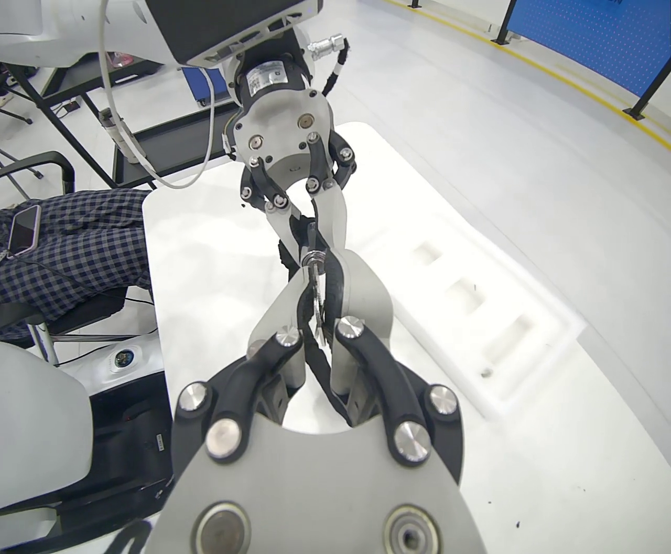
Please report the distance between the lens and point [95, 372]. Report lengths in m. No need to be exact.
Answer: roughly 0.60 metres
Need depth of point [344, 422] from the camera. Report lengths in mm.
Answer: roughly 341 millimetres
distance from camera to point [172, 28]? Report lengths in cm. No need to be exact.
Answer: roughly 10 centimetres
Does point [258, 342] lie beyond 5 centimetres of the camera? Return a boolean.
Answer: true
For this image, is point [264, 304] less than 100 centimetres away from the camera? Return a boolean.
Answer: true
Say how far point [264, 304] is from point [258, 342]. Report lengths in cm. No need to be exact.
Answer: roughly 36 centimetres
